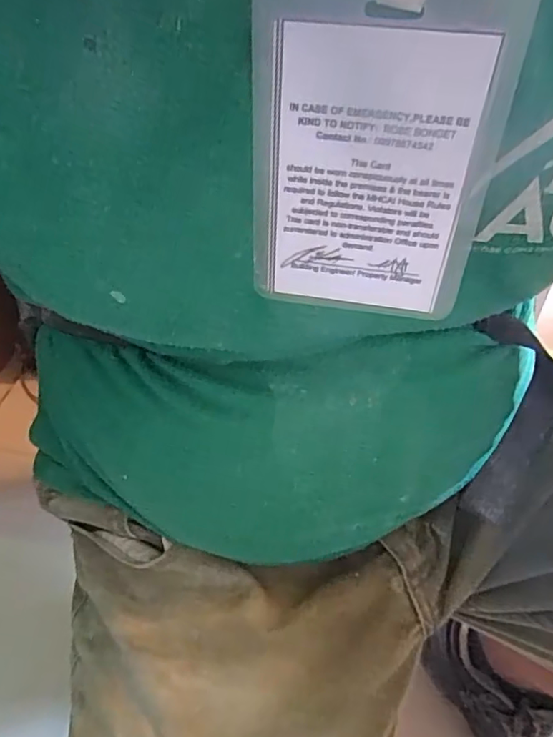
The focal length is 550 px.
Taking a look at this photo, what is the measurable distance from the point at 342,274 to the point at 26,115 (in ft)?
0.353

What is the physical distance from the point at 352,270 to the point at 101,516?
0.784 ft

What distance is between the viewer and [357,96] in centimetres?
15.2

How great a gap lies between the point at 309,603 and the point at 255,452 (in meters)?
0.123

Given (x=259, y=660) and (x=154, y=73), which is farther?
(x=259, y=660)

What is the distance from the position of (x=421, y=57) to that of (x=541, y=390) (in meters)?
0.204

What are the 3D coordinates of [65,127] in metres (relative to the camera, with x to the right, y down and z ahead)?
(-0.060, -0.069, 0.157)

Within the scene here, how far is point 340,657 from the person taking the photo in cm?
30.2

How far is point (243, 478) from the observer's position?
0.260 meters

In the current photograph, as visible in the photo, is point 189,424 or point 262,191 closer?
point 262,191

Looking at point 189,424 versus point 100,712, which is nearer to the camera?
point 189,424

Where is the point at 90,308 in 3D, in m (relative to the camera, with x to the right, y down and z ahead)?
(-0.066, -0.021, 0.196)

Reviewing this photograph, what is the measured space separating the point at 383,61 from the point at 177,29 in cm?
5.6

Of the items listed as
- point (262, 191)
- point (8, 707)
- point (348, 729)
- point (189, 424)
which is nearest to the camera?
point (262, 191)

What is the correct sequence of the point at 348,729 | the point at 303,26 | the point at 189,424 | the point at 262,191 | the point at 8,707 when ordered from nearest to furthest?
1. the point at 303,26
2. the point at 262,191
3. the point at 189,424
4. the point at 348,729
5. the point at 8,707

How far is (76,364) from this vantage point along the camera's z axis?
0.982 feet

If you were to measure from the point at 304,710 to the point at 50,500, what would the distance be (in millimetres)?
204

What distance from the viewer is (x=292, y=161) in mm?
168

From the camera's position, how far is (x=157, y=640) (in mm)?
314

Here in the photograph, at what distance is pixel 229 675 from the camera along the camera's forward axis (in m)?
0.301

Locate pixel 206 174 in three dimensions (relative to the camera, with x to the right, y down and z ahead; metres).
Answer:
(-0.022, -0.060, 0.171)

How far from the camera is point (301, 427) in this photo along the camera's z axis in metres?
0.250

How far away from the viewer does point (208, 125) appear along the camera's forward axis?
0.531 feet
